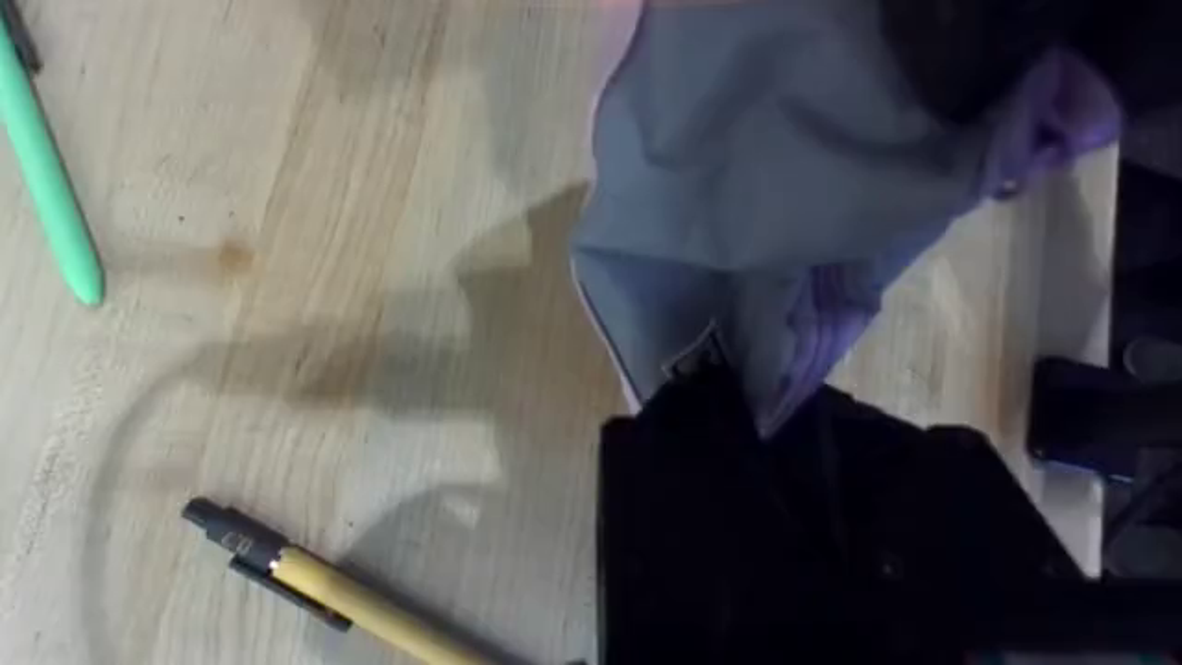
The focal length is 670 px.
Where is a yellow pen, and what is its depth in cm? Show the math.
Pixel: (351, 601)
Endpoints: (320, 615), (343, 575)
Size in pixels = √((343 − 320)² + (615 − 575)²) = 46 px
Real size ≈ 1.4 cm
Depth = focal length × real size ÷ size in pixels = 670 × 1.4 ÷ 46 = 20.4 cm
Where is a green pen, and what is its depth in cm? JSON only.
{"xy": [45, 157], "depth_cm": 21.8}
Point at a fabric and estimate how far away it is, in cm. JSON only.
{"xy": [795, 204], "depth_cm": 14.2}
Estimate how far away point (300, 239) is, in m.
0.237
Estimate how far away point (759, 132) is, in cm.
14.4
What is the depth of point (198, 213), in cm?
23.1
